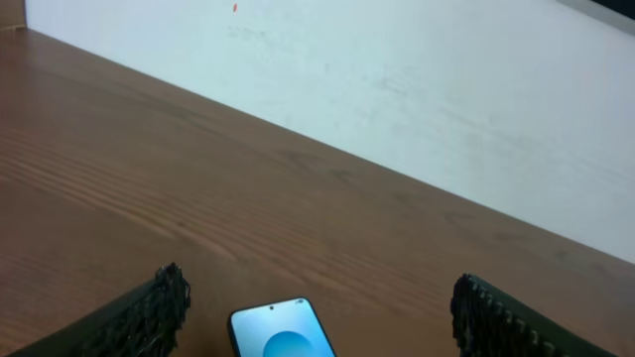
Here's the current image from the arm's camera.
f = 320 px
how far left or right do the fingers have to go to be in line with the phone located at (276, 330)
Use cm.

3.4 centimeters left

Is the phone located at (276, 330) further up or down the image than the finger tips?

down

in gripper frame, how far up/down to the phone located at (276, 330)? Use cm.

14.9 centimeters down

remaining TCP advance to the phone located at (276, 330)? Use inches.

4.2 inches

